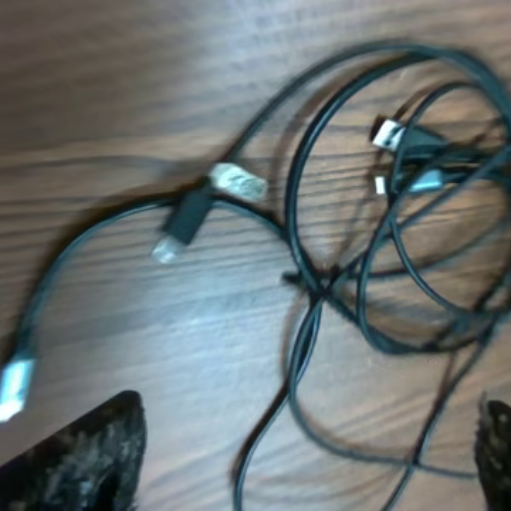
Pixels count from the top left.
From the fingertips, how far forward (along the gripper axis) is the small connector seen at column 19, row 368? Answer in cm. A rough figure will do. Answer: Roughly 8 centimetres.
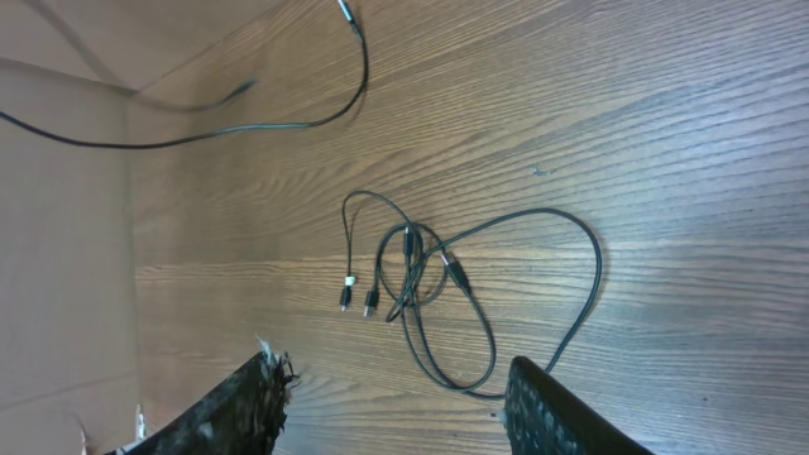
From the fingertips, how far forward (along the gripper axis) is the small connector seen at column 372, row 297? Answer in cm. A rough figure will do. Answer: Roughly 34 centimetres.
